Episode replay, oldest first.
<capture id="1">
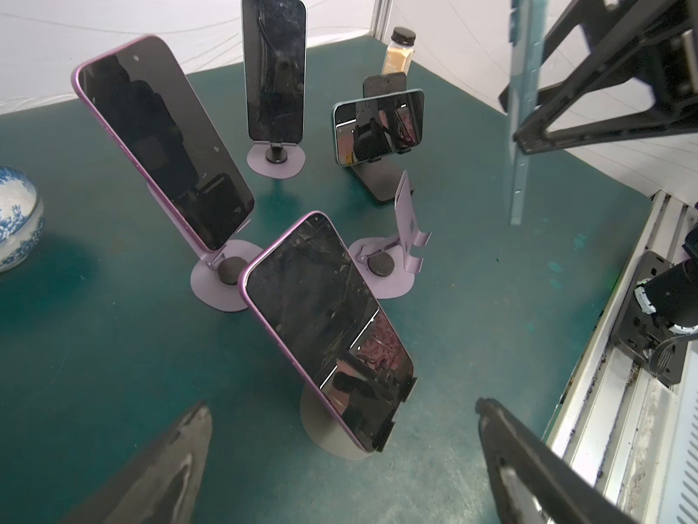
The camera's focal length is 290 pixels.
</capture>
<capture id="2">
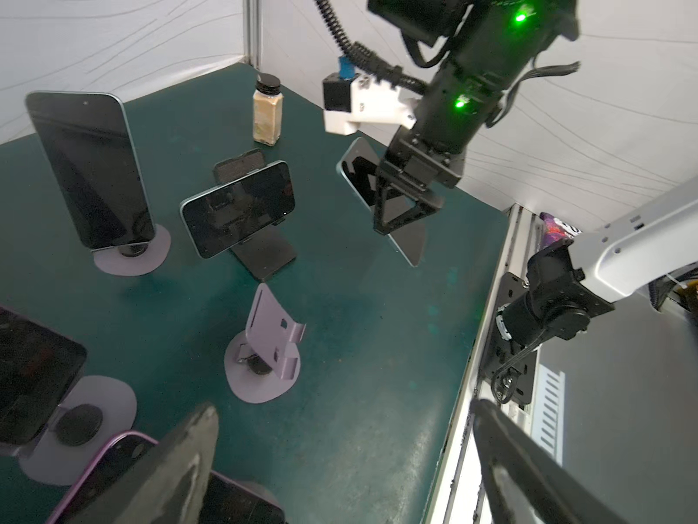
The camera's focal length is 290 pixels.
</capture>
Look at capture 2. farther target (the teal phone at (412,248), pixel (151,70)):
pixel (151,70)
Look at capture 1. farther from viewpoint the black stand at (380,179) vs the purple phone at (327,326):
the black stand
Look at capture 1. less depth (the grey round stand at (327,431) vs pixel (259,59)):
the grey round stand at (327,431)
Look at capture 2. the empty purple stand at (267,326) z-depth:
27.8 centimeters
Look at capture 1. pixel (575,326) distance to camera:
36.0 centimeters
